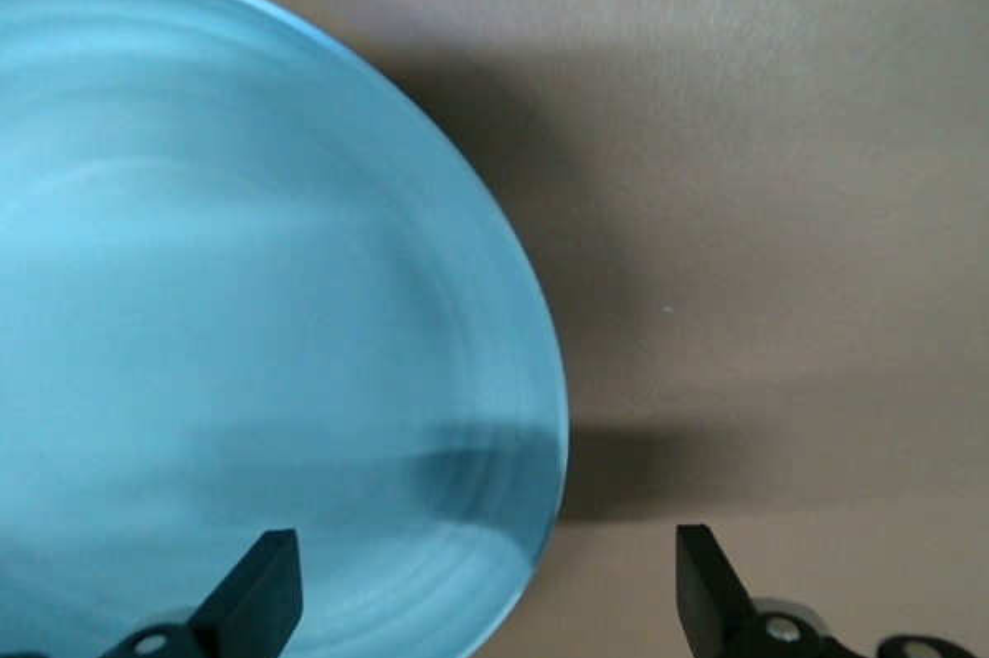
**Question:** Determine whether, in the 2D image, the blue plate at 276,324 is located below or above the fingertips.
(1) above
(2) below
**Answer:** 1

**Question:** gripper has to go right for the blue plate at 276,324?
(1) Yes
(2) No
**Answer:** 2

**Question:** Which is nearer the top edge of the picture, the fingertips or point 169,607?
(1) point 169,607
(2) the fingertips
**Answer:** 2

